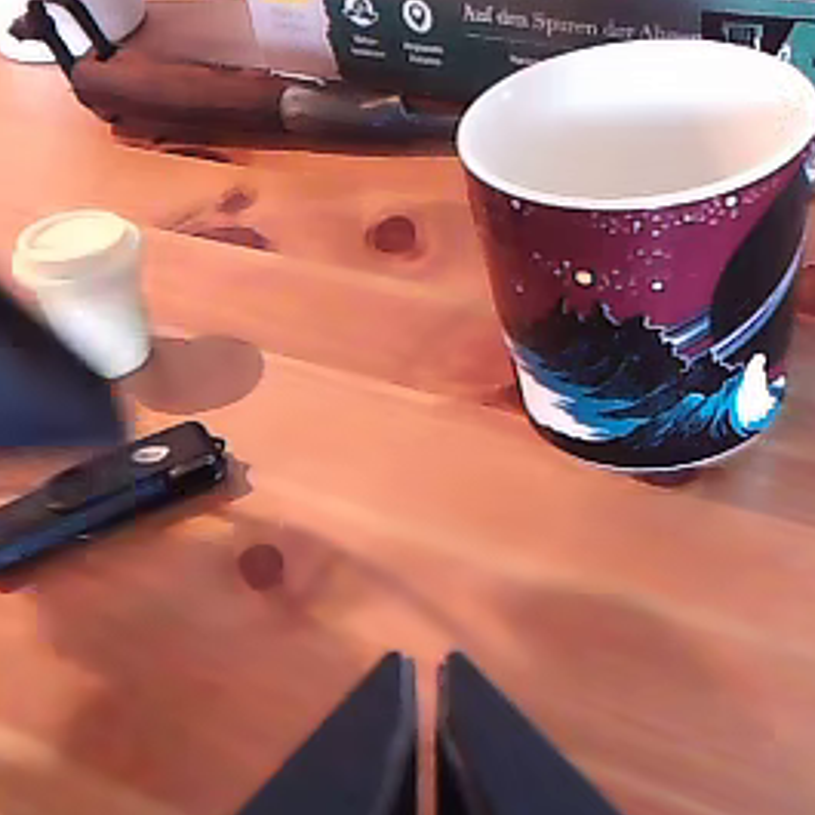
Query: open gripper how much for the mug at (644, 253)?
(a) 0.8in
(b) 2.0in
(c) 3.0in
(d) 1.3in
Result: c
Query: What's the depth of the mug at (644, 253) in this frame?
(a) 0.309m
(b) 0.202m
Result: a
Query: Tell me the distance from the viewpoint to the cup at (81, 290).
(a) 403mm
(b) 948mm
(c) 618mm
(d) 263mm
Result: a
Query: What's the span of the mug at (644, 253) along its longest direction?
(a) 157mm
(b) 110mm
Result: b
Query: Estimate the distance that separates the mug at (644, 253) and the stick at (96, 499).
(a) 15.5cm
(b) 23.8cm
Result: a
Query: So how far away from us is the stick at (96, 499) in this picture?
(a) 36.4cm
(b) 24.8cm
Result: a
